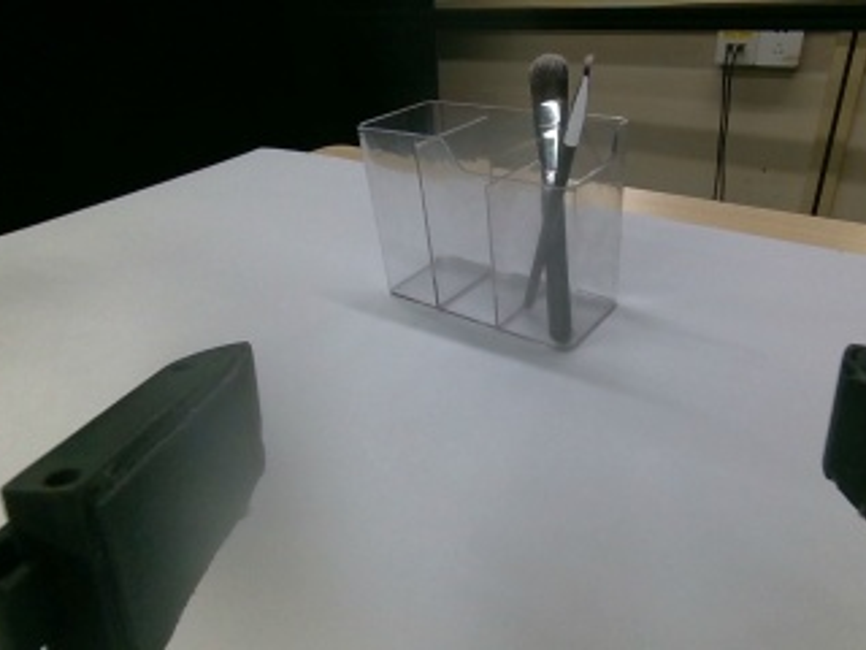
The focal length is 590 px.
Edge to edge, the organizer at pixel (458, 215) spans 13.2 centimetres.
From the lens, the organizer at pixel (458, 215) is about 28.8 centimetres away.
